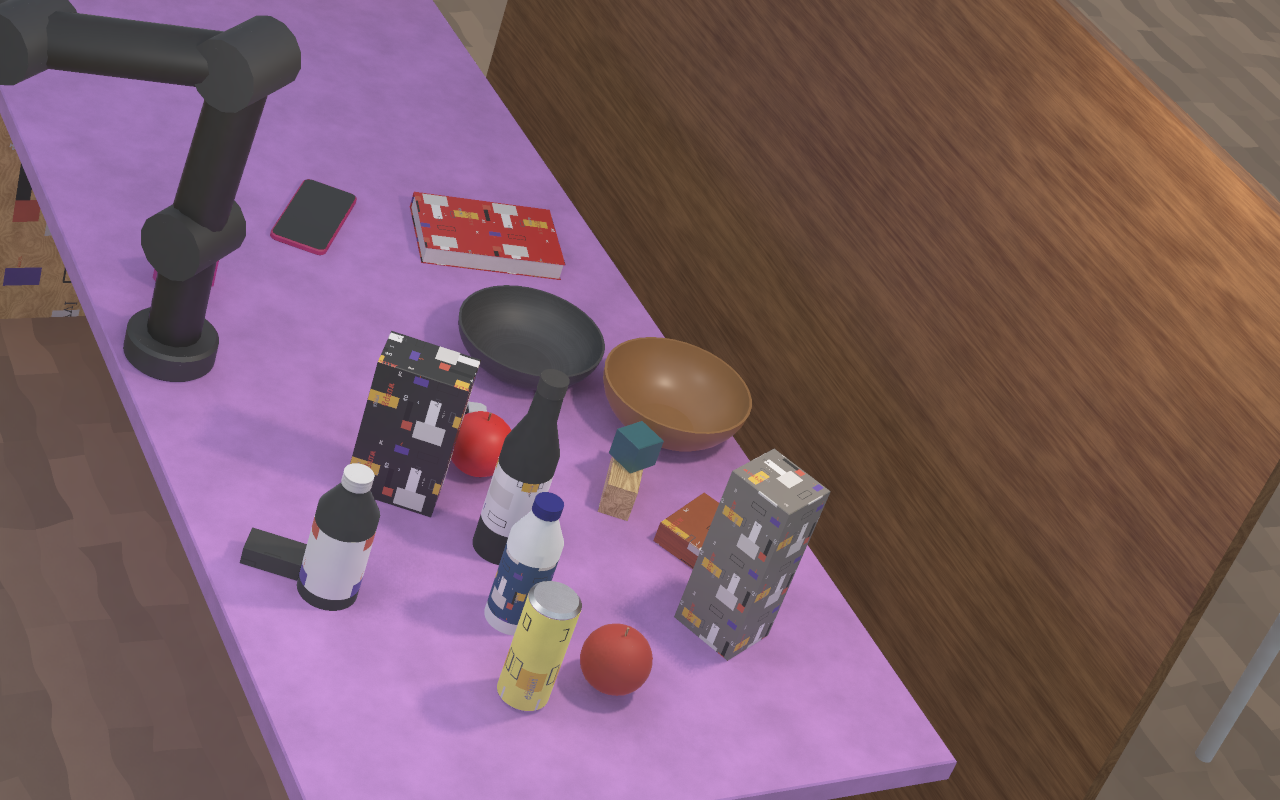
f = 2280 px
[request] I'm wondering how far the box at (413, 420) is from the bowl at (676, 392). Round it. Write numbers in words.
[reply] Forty-six centimetres
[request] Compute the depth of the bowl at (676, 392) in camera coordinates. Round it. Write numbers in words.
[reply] Two hundred seventy-three centimetres
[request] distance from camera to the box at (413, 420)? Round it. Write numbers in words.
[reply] Two hundred thirty-six centimetres
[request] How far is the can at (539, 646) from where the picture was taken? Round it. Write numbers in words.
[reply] Two hundred eighteen centimetres
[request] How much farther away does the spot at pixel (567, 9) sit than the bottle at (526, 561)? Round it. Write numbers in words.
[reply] One hundred eighteen centimetres
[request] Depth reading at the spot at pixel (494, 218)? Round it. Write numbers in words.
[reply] Two hundred eighty-nine centimetres
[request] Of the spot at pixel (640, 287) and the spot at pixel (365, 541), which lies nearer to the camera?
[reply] The spot at pixel (365, 541)
